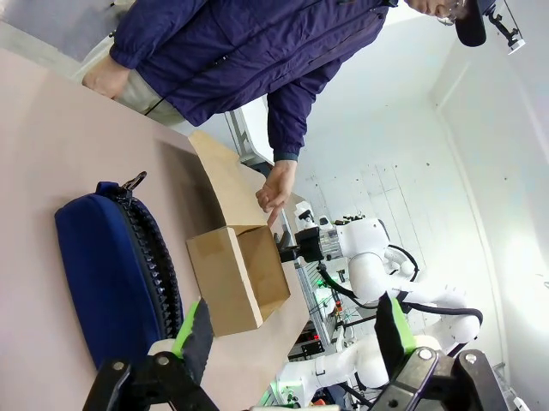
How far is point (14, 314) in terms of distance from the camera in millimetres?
201

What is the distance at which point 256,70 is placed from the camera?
0.625 metres

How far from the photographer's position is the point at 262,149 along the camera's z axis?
1.376 meters

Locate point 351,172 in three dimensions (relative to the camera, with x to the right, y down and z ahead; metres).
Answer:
(0.891, -0.439, 3.533)

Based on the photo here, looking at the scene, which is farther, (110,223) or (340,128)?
(340,128)

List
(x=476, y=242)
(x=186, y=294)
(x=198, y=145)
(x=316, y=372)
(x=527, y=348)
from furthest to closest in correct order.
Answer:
1. (x=476, y=242)
2. (x=527, y=348)
3. (x=316, y=372)
4. (x=198, y=145)
5. (x=186, y=294)

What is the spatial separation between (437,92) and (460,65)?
2.585ft

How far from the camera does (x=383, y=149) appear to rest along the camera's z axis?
344.3 cm

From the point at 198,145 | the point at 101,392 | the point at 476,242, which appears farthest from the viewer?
the point at 476,242

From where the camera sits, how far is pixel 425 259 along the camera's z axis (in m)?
3.288

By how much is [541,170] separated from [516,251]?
3.396ft

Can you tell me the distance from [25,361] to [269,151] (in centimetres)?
137.0

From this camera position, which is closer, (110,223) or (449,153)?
(110,223)

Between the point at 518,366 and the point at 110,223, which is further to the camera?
the point at 518,366

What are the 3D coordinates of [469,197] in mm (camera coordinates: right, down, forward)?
(2289, -151, 3162)

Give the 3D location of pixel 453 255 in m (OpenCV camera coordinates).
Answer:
(2.086, 0.531, 3.200)

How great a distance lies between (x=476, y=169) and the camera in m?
2.852

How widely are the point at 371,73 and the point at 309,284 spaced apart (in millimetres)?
1899

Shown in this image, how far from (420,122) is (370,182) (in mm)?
985

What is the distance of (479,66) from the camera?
200.7 cm

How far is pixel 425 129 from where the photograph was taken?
332.0 cm

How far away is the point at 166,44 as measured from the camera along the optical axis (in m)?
0.541

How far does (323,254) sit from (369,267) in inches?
4.90
